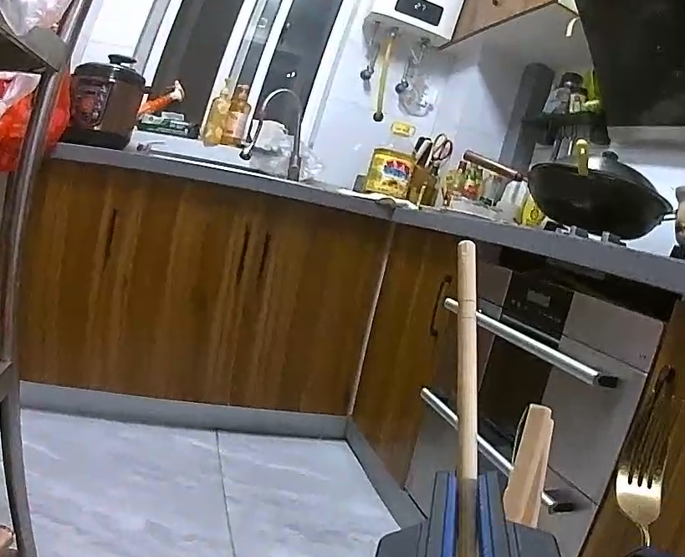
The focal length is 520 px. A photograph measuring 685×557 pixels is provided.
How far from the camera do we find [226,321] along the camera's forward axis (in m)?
1.495

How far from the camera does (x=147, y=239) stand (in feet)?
4.565

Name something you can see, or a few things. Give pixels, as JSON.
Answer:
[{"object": "long wooden chopstick", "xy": [467, 353]}]

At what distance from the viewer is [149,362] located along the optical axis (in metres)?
1.451

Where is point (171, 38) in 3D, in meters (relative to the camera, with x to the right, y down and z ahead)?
(-0.749, -1.003, 1.899)

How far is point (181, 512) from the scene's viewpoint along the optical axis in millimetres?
1105

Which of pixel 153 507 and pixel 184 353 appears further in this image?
pixel 184 353

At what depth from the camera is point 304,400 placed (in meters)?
1.604

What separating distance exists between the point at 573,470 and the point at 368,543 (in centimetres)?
63.3

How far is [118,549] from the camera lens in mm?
912

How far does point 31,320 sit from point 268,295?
74.6 centimetres

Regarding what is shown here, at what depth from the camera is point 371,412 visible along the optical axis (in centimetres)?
149.4

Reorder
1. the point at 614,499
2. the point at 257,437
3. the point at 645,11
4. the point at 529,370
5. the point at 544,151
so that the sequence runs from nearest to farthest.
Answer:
the point at 614,499 < the point at 529,370 < the point at 645,11 < the point at 257,437 < the point at 544,151

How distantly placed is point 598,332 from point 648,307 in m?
0.097

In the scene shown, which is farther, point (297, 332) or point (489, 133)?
point (489, 133)

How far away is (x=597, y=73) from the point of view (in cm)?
134.0

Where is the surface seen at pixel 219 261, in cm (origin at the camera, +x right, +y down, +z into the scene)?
(-35.6, -5.5, 146.0)

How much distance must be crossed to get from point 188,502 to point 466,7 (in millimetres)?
1970
